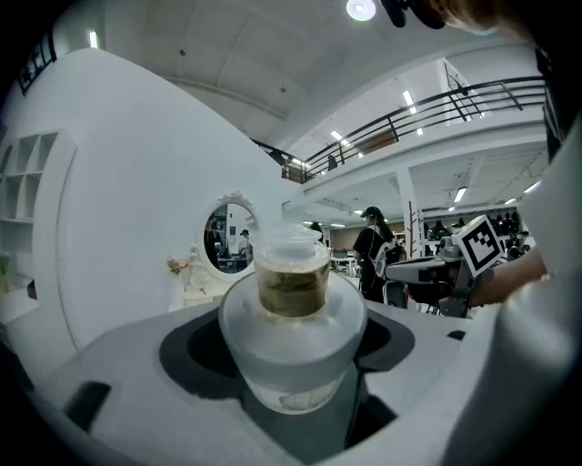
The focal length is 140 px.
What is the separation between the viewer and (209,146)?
3.209 ft

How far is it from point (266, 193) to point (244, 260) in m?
0.68

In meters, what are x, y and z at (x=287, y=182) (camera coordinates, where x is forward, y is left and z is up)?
(4.042, 0.091, 1.508)

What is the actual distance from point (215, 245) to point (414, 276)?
3.837 ft

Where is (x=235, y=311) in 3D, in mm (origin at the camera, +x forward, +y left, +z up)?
(74, 34, -49)

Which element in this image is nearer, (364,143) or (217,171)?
(217,171)

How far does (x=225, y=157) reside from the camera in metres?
1.06

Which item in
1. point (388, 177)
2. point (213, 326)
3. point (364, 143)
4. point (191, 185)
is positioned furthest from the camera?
point (364, 143)

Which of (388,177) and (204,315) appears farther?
(388,177)

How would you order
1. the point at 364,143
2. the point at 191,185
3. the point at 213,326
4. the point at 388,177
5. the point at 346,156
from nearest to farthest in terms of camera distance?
the point at 213,326 → the point at 191,185 → the point at 388,177 → the point at 364,143 → the point at 346,156

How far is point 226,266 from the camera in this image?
105.2 cm

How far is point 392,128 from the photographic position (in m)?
2.12

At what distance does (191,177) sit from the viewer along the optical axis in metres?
0.88

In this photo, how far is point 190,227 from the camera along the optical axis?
86.0cm

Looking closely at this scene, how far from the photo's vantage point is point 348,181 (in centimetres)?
277.1

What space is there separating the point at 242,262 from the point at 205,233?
39.5 centimetres

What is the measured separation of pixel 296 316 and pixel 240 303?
0.04 metres

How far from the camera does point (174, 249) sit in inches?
30.48

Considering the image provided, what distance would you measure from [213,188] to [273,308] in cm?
115.9

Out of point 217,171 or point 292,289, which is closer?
point 292,289

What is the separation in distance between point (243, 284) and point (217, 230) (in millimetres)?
1100

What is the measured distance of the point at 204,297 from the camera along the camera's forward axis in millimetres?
759

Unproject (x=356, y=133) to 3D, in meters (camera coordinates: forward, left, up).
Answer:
(2.881, -1.670, 2.528)
